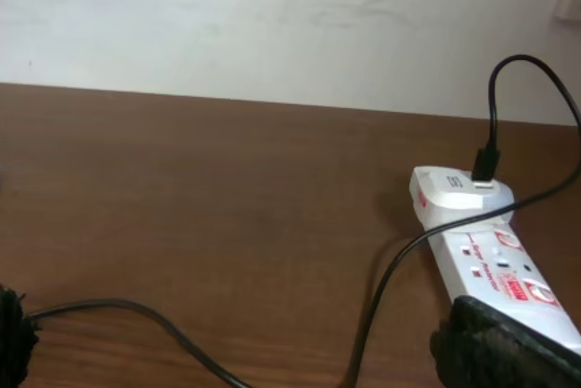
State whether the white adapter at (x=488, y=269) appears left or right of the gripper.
Right
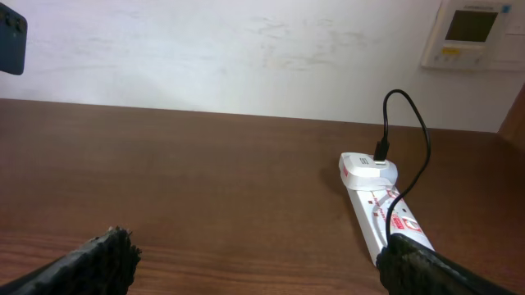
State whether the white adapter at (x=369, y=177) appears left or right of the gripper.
Right
